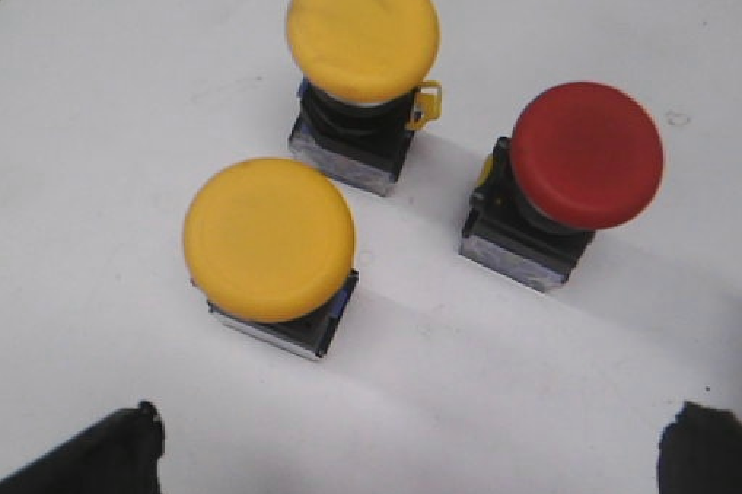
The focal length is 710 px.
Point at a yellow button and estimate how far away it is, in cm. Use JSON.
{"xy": [267, 241], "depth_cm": 15.8}
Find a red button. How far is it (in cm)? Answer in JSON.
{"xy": [585, 149], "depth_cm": 17.4}
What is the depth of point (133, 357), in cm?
22.1
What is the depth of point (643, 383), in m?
0.24
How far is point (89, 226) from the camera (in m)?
0.23
